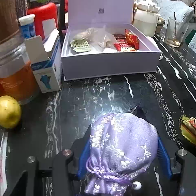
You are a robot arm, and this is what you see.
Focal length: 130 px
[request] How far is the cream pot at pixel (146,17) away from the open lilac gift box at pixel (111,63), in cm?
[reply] 26.4 centimetres
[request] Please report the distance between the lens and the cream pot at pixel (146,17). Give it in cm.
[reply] 35.0 centimetres
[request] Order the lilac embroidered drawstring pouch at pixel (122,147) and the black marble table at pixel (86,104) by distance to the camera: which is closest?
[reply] the lilac embroidered drawstring pouch
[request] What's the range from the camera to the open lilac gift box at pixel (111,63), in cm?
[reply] 25.2 centimetres
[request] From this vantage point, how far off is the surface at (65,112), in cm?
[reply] 21.4 centimetres
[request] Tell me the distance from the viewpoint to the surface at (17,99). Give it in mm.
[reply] 209 millimetres
